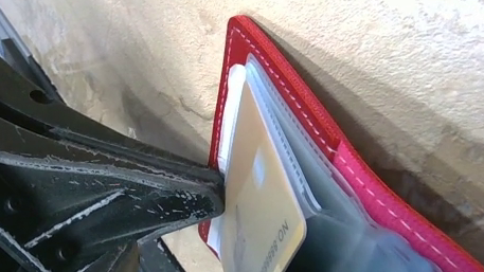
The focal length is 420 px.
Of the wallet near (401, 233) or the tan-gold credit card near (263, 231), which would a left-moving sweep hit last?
the tan-gold credit card
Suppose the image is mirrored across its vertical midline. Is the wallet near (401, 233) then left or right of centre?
left
